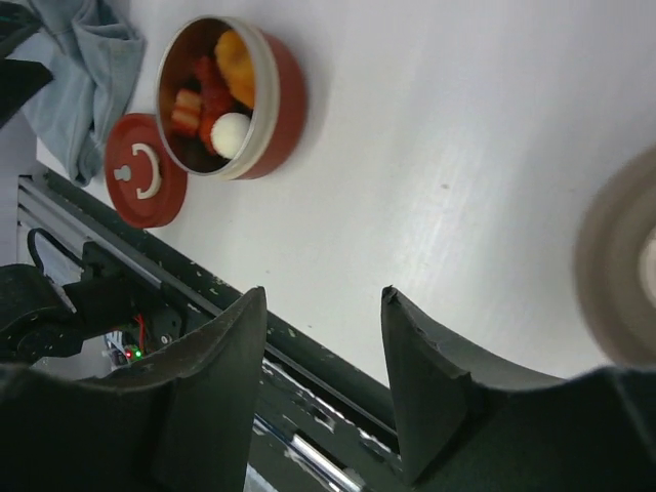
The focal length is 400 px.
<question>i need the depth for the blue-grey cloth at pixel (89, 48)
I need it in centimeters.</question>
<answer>38 centimeters, roughly.</answer>
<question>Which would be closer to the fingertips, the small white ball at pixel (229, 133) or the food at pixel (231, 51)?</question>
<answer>The small white ball sits closer.</answer>
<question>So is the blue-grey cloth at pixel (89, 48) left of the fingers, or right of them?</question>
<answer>Confirmed: left.</answer>
